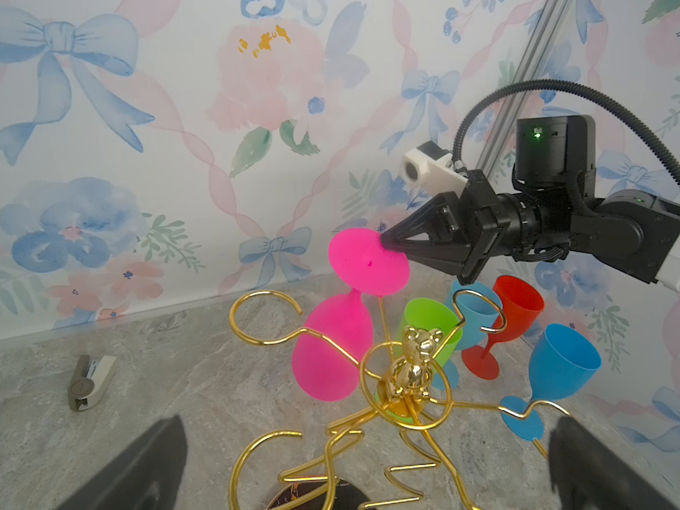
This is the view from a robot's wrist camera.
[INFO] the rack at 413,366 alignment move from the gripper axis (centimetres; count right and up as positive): (3.0, -10.6)
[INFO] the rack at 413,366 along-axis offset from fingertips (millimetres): 119
